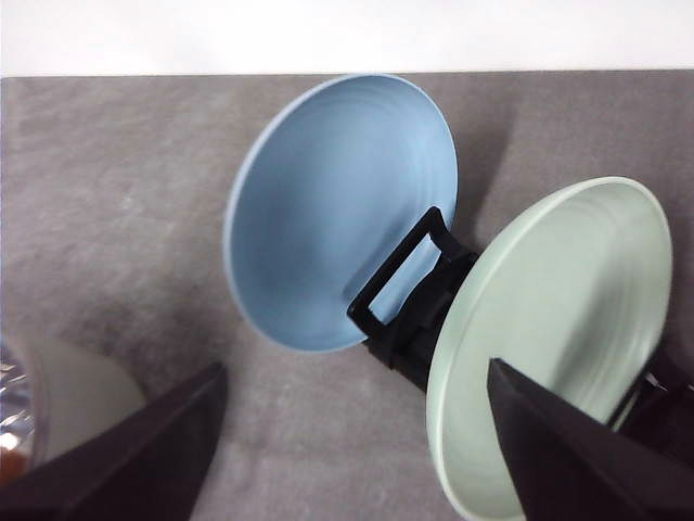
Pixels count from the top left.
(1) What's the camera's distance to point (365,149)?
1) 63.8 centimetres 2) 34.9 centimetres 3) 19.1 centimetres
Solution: 2
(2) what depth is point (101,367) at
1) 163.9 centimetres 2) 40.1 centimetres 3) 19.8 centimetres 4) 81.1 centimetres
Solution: 2
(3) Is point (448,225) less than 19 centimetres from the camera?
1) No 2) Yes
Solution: 1
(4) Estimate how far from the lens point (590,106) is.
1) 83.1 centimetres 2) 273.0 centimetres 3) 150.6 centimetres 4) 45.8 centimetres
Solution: 4
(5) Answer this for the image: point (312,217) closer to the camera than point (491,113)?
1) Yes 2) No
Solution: 1
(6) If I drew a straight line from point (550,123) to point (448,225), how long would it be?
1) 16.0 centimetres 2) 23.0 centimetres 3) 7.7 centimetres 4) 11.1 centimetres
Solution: 1
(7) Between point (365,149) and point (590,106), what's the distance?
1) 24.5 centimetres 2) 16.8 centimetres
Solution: 1
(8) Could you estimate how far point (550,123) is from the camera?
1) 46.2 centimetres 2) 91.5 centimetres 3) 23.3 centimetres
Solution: 1
